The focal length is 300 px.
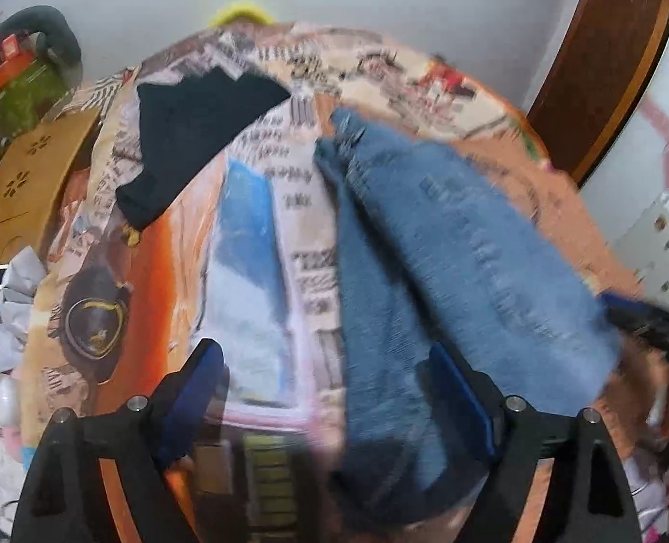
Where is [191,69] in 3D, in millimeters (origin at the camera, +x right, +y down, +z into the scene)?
(-312, -445, 485)

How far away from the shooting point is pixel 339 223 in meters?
0.195

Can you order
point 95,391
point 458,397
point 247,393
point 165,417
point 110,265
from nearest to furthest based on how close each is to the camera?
point 165,417 < point 458,397 < point 247,393 < point 95,391 < point 110,265

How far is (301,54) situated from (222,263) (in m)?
0.606

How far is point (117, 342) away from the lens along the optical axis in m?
0.205

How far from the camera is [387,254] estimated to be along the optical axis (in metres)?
0.168

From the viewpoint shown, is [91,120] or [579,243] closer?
[579,243]

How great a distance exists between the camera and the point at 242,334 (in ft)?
0.459

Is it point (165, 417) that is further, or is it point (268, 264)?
point (268, 264)

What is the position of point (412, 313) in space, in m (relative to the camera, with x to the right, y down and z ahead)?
(0.039, 0.021, 0.143)

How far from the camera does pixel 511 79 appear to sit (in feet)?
5.255

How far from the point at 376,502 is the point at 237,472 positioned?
6.0 centimetres

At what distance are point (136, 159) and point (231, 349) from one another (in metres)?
0.397

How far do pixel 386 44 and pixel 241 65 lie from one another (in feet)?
1.226

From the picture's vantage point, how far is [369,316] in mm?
149

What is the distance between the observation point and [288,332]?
0.142 m

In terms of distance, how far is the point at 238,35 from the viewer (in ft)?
1.714

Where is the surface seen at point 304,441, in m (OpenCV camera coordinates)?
(-0.012, 0.073, 0.112)

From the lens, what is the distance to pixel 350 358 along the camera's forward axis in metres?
0.136

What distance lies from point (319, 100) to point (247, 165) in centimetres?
15.9

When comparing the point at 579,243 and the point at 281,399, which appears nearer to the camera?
the point at 281,399

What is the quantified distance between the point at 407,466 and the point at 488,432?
5.5cm

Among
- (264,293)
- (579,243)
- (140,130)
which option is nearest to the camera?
(264,293)
